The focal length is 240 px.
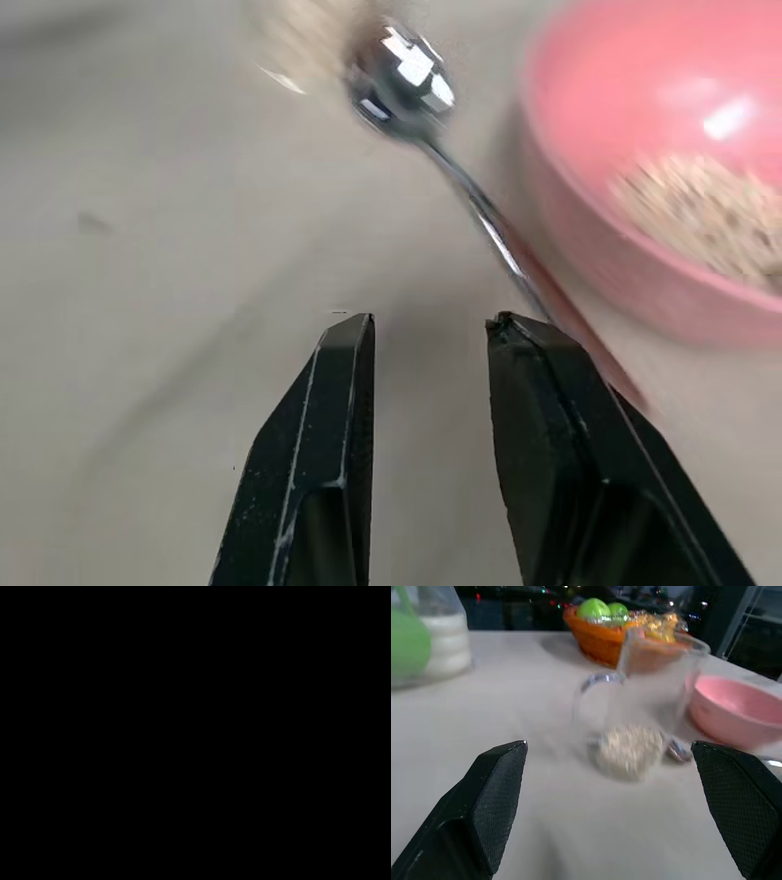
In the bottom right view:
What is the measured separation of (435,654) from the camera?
28.0 centimetres

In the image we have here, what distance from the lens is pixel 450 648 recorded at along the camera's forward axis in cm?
29.1

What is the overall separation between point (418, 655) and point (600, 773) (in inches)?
8.68

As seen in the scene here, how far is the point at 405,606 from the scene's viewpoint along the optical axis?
0.734 ft

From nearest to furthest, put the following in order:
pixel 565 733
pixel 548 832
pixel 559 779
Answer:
pixel 548 832 < pixel 559 779 < pixel 565 733

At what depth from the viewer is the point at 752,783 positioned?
0.07 meters

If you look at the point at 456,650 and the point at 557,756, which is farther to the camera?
the point at 456,650

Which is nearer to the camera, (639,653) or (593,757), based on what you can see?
(639,653)

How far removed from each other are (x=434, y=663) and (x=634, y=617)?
33.1cm

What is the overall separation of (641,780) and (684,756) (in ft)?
0.22

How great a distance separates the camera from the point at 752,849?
6.5cm

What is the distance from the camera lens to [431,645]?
0.27 m

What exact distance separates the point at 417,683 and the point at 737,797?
34.0cm

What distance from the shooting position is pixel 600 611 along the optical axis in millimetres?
485

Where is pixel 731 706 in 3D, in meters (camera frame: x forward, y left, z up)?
(0.351, -0.211, 0.044)

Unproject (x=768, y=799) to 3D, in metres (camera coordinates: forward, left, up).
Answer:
(0.060, -0.045, -0.016)

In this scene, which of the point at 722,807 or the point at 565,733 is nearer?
the point at 722,807

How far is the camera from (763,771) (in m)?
0.07

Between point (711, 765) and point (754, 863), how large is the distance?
33mm

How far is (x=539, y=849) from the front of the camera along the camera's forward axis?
147 millimetres

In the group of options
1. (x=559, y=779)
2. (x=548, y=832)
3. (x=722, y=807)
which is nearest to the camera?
(x=722, y=807)

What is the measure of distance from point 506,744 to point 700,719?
272 mm

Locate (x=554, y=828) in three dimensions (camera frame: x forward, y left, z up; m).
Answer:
(0.160, 0.023, -0.062)
